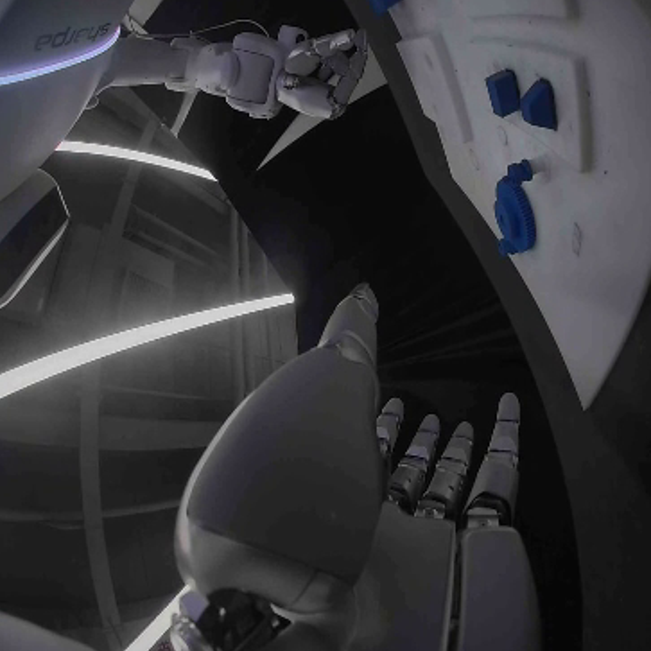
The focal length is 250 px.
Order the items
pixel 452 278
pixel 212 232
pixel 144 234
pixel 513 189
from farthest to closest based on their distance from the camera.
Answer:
pixel 212 232
pixel 144 234
pixel 452 278
pixel 513 189

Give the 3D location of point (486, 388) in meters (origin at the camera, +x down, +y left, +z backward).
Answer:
(0.175, -0.596, -0.767)

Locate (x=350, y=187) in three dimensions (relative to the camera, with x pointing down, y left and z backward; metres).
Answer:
(-0.680, -0.152, -1.412)

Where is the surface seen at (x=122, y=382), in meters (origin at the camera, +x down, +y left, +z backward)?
(0.370, 1.818, -1.707)

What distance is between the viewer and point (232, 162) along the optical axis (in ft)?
4.654

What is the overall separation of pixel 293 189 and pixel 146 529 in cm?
267.0

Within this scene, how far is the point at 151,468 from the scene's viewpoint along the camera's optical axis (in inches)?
67.91

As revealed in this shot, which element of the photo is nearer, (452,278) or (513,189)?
(513,189)

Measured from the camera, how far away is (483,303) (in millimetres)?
1081

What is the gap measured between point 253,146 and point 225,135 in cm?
20.2

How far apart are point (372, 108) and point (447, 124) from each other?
122.1 centimetres

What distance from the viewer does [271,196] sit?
1531mm

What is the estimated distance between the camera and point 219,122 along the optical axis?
1263mm

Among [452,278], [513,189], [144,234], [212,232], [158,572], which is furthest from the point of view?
[212,232]

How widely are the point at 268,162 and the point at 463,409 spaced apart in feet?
4.911

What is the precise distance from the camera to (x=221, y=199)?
3.297 metres

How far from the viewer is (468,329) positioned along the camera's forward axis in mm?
1064

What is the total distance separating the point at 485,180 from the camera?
0.228m

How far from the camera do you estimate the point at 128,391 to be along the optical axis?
170.4cm

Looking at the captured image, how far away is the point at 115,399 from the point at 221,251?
80.00 inches

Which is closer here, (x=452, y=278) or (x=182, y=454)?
(x=452, y=278)

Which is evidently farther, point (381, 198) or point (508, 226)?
point (381, 198)

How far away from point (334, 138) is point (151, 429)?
6.993ft
